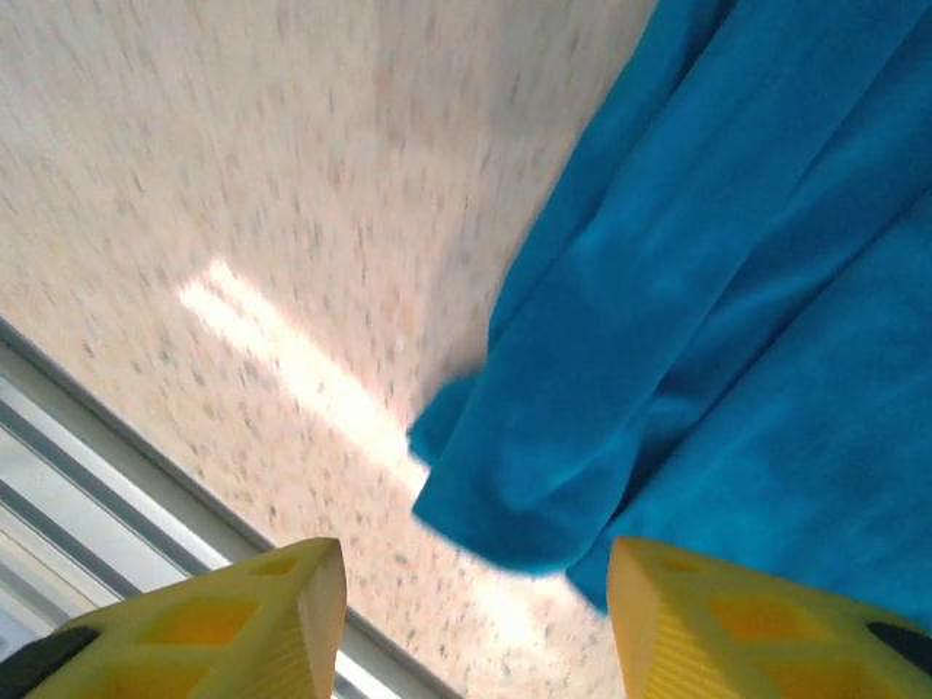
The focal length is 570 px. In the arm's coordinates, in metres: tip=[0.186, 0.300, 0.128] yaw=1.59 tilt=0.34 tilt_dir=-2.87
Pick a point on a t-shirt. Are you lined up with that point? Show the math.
T-shirt: at (510, 495)
Where the gripper would land: (501, 420)
Offset right in the image ≈ 0.004 m
Offset up in the image ≈ -0.025 m
Image right, in the arm's axes = (cos(yaw), sin(yaw)) = (cos(1.59), sin(1.59)) = (-0.019, 1.000)
Image up, in the arm's axes = (-sin(yaw), cos(yaw)) = (-1.000, -0.019)
Move = offset right × image right + offset up × image up = 0.004 × (-0.019, 1.000) + (-0.025) × (-1.000, -0.019) = (0.025, 0.004) m
Goal = tip + move = (0.186, 0.300) + (0.025, 0.004) = (0.211, 0.304) m
Length of the move = √(0.025² + 0.004²) = 0.025 m
Lined up (within 0.02 m)? 0.025 ≥ 0.02, so no
